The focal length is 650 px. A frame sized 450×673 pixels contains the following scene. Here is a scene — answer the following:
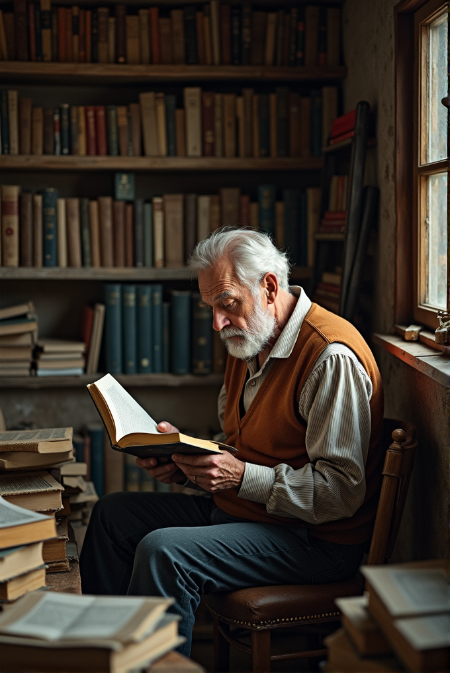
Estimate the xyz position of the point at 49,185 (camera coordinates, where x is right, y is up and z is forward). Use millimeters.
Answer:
(-807, 697, 3020)

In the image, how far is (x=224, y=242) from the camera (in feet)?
6.14

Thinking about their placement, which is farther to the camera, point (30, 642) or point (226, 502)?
point (226, 502)

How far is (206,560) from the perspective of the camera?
5.28 feet

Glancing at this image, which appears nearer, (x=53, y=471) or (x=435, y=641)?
(x=435, y=641)

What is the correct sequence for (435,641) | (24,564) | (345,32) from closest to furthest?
(435,641) < (24,564) < (345,32)

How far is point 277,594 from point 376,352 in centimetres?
107

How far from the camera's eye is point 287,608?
157cm

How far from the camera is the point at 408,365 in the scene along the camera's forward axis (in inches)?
78.7

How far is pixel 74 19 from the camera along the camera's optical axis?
2.74 metres

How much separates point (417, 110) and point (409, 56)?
0.62 ft

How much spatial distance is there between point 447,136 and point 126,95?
174cm

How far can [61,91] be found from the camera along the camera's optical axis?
9.69 ft

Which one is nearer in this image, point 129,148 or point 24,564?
point 24,564

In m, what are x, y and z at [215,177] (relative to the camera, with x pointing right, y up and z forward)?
(-0.05, 0.75, 3.09)

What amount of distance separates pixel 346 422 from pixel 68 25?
83.7 inches

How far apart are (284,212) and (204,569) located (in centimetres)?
173

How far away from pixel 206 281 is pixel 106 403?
47 cm

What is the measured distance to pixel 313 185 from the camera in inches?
122

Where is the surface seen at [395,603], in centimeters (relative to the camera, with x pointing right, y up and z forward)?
(23, -36, 88)

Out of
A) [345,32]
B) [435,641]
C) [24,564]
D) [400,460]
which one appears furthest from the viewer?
[345,32]

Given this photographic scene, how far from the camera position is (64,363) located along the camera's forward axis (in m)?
2.87

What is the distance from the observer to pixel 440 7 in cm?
184
